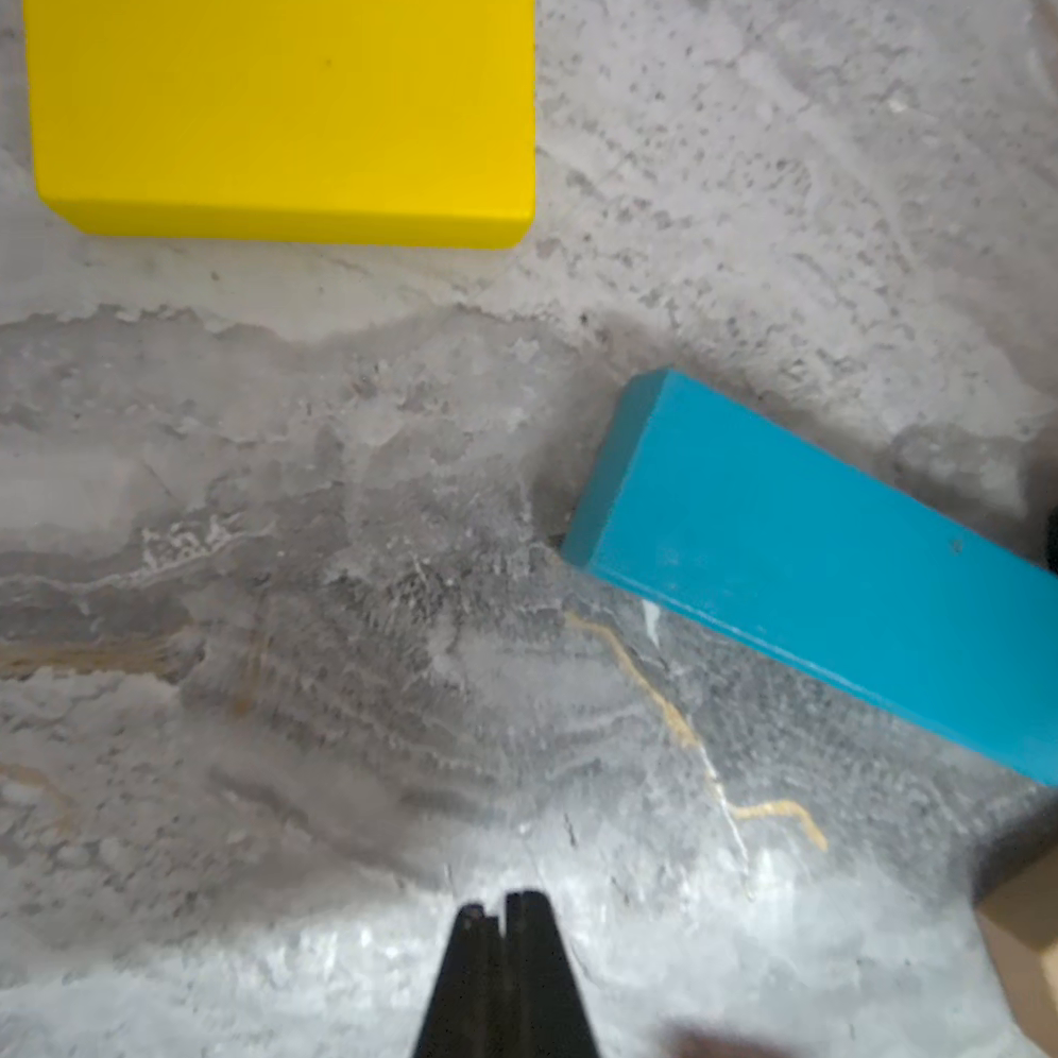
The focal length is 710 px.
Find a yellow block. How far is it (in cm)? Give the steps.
Position in the image: (276, 87)
Edges: (29, 71), (532, 89)
Apparent span = sqrt((532 - 29)^2 + (89 - 71)^2) = 503 px
Actual span ≈ 5.8 cm
Distance = focal length * actual span / apparent span = 710 * 5.8 / 503 = 8.2 cm
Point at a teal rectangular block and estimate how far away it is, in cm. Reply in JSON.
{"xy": [729, 521], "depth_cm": 9.8}
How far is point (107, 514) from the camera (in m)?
0.10
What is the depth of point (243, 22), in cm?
8.3
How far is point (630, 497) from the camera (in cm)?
9.6
